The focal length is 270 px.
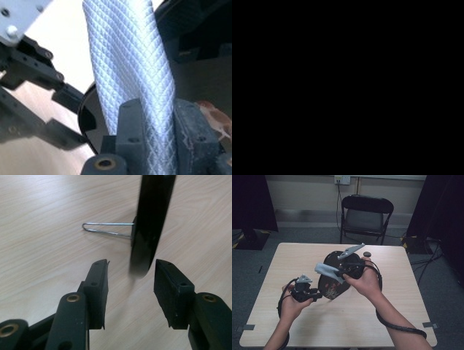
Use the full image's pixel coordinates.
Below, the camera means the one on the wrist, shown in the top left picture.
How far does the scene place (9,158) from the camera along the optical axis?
322 mm

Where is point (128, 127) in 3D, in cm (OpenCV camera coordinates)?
(0.4, 1.2, 8.1)

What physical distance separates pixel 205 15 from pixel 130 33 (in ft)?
0.14

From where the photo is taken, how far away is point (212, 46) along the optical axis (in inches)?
5.31

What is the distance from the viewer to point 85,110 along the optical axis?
0.20 meters

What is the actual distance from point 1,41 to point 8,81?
9.1 centimetres

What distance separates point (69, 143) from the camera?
0.22 metres

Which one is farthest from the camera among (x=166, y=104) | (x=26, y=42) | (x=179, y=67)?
(x=26, y=42)

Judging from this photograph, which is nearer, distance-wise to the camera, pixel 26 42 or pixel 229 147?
pixel 229 147

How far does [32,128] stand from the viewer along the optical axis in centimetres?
20.1

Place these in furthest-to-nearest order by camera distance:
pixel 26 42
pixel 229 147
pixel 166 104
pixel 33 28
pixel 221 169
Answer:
1. pixel 33 28
2. pixel 26 42
3. pixel 229 147
4. pixel 166 104
5. pixel 221 169

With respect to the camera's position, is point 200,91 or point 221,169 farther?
point 200,91

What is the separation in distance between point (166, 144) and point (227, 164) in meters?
0.03

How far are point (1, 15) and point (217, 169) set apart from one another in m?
0.14

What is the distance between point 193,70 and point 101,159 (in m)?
0.10

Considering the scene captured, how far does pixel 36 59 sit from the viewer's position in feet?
0.77

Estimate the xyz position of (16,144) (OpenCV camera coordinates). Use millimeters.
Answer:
(-121, 70, 331)

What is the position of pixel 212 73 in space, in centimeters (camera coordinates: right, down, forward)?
(5.4, -0.8, 14.6)

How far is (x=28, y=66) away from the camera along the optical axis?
22.2 cm

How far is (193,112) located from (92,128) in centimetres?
13.9

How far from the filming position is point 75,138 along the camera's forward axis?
0.22 meters

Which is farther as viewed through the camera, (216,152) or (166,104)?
(166,104)

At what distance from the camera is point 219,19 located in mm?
125
